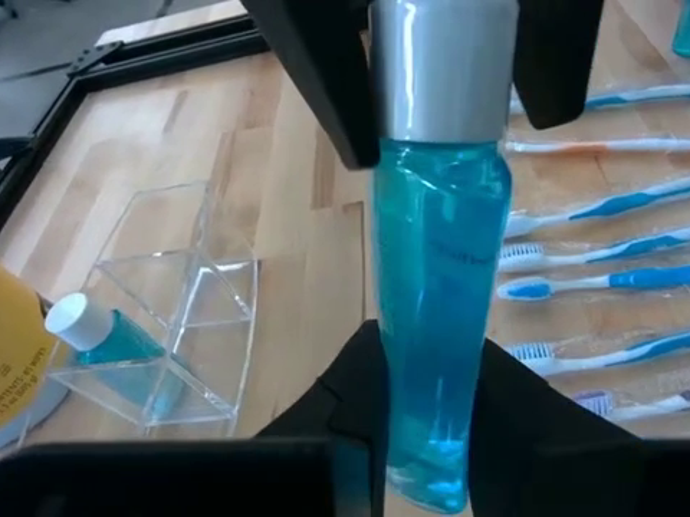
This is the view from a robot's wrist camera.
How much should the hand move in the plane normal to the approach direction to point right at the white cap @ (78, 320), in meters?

Left by 0.160 m / down by 0.051 m.

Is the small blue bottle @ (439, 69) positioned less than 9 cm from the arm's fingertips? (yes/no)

Yes.

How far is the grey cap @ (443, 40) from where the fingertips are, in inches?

2.7 in.

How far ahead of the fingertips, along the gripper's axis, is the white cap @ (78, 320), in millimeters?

111 mm.

